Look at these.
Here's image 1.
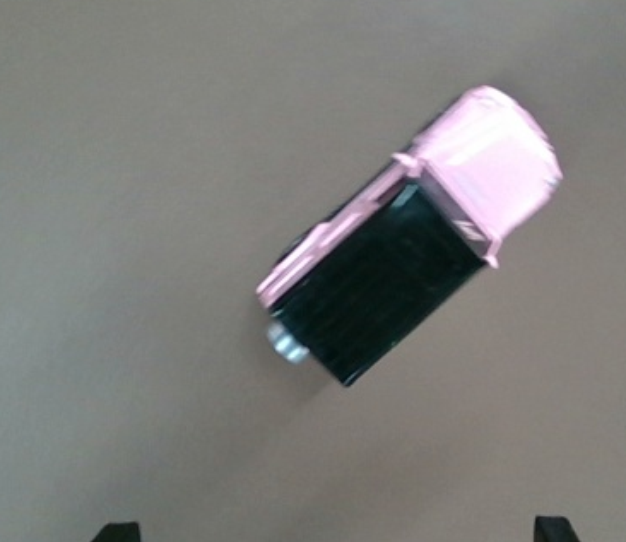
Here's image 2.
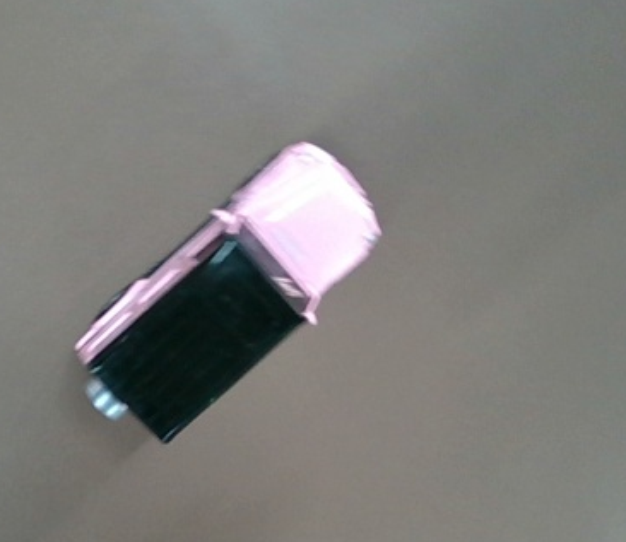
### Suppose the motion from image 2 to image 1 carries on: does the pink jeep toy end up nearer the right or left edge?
Right

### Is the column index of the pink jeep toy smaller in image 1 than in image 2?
No

